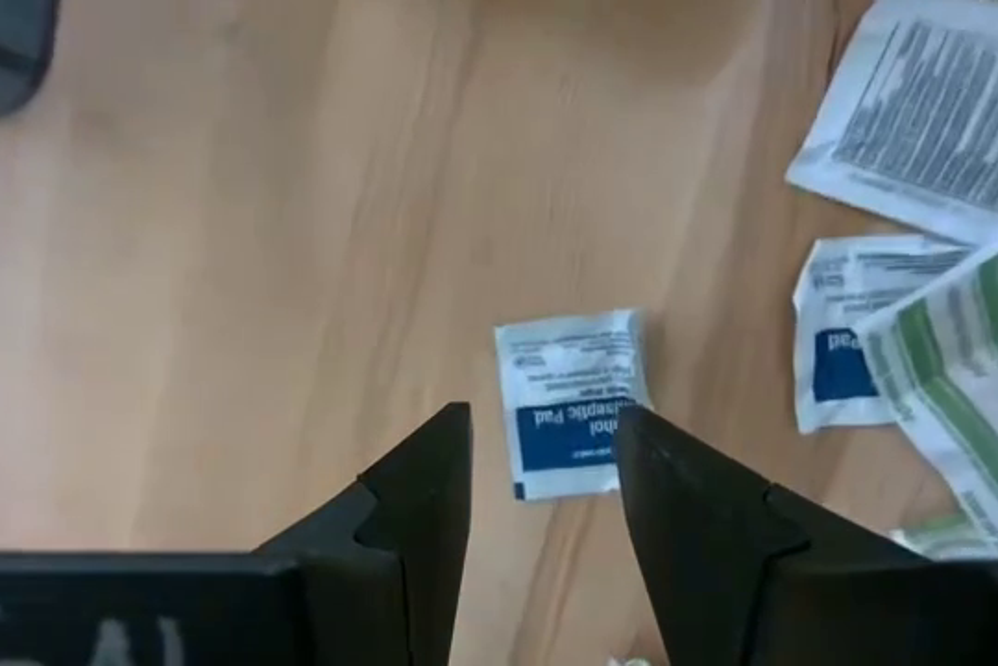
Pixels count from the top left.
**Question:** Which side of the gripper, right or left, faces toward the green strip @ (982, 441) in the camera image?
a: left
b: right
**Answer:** b

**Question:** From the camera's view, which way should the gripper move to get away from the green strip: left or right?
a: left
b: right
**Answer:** a

